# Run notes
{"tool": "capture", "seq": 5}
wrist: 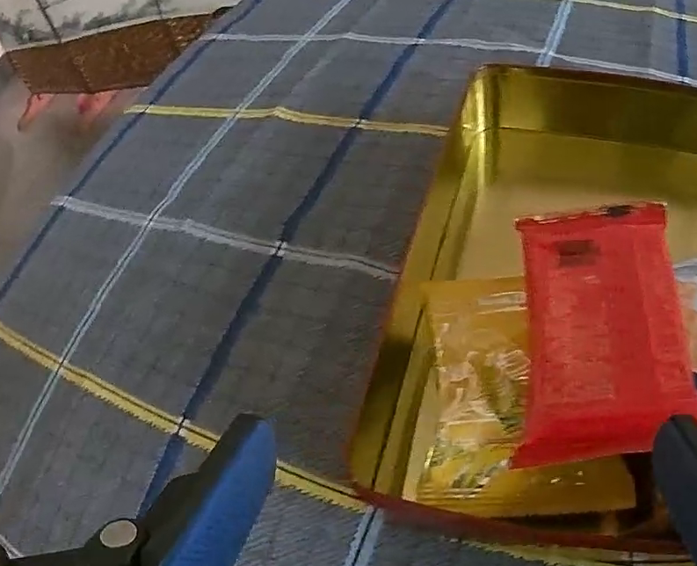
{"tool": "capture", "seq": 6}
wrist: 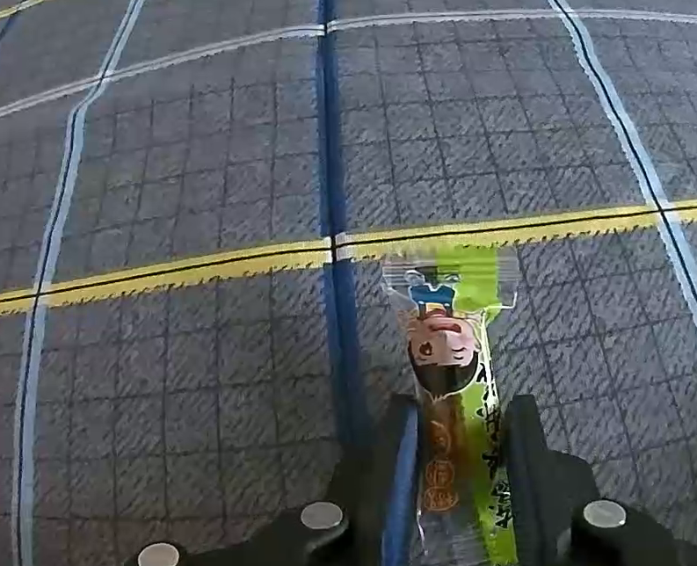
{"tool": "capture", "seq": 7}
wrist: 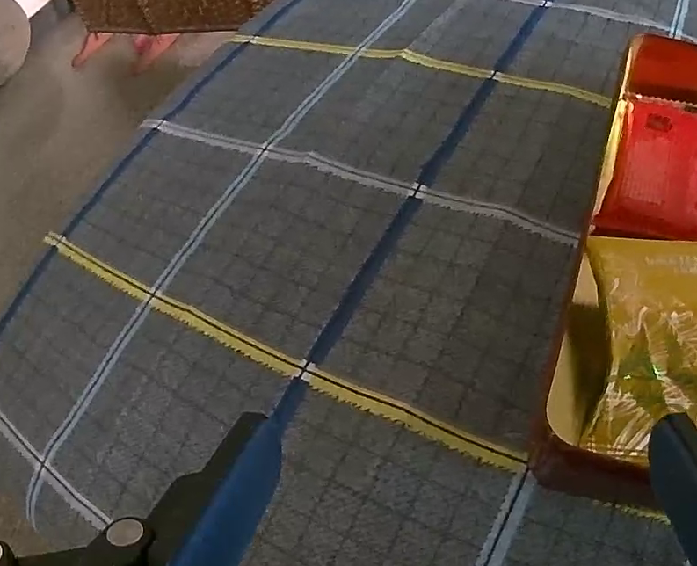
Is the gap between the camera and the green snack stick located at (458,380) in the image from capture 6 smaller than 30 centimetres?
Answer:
yep
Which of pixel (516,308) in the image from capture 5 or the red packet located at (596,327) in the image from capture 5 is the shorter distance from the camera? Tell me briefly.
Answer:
The red packet located at (596,327) in the image from capture 5 is in front.
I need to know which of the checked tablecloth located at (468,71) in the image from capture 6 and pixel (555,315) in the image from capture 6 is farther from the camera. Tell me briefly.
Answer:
The checked tablecloth located at (468,71) in the image from capture 6 is further.
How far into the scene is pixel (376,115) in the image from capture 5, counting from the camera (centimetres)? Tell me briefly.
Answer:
About 35.0 centimetres.
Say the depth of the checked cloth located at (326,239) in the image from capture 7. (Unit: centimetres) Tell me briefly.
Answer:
27.3 centimetres.
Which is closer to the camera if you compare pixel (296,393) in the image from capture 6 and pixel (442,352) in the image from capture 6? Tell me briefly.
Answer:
That's pixel (442,352) in the image from capture 6.
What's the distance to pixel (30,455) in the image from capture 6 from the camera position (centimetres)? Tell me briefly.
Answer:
The depth is 13.8 centimetres.
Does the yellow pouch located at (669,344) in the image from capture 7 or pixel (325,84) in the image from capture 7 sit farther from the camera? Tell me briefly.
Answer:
I'd go with pixel (325,84) in the image from capture 7.
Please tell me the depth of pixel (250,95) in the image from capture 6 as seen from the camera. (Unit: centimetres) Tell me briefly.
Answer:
19.3 centimetres.
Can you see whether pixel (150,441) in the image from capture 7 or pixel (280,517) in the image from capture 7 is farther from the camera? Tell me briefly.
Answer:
Pixel (150,441) in the image from capture 7 sits farther back.
